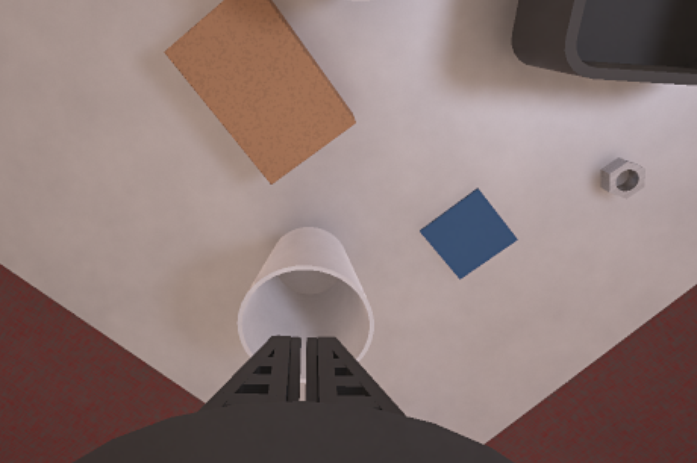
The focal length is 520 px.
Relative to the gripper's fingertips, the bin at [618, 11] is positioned 213 mm to the right, 85 mm up and 289 mm forward.
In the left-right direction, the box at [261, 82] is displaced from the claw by 31 mm to the left.
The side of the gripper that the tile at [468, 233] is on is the right.
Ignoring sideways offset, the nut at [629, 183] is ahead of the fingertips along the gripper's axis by 292 mm.
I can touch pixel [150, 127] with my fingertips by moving 121 mm to the left, 4 mm up and 303 mm forward.
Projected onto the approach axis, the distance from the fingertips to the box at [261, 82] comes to 259 mm.
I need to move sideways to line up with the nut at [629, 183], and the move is 246 mm to the right.
